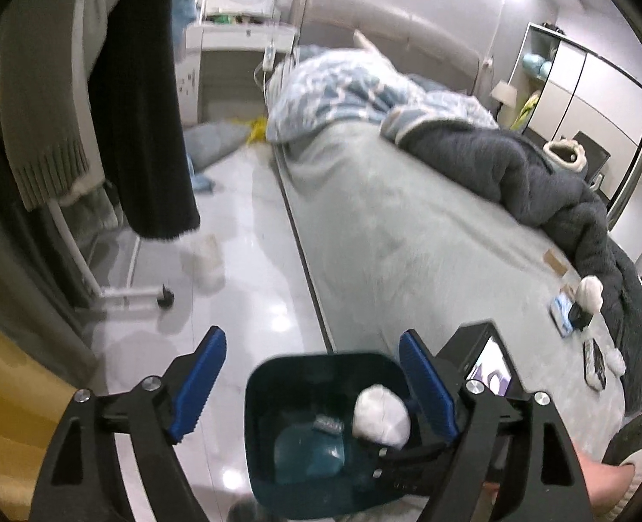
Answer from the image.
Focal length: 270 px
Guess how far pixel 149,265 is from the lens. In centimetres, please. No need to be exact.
The depth is 68 cm.
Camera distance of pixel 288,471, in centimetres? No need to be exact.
42 cm or so.
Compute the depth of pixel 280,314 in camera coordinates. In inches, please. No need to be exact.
I'd say 27 in.
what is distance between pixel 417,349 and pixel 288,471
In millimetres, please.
Roughly 519 mm.
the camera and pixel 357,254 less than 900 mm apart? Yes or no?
yes
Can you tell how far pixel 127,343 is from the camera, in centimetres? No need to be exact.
About 51 cm from the camera.
